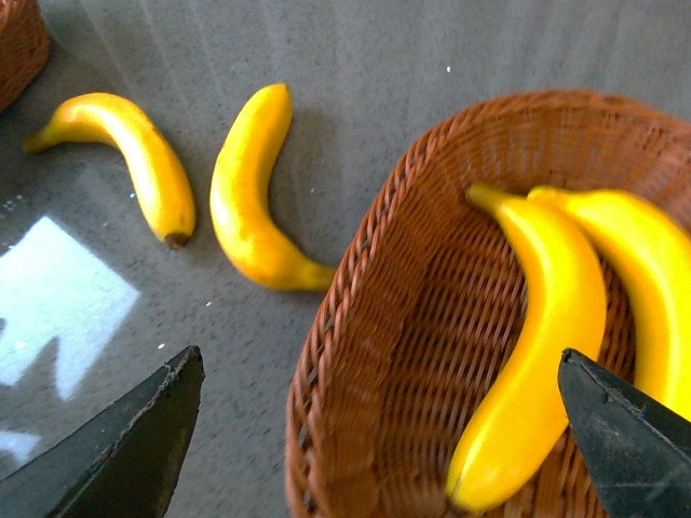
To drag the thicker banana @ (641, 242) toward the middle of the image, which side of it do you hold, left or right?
left
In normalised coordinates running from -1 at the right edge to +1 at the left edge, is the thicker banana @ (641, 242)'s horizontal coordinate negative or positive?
negative
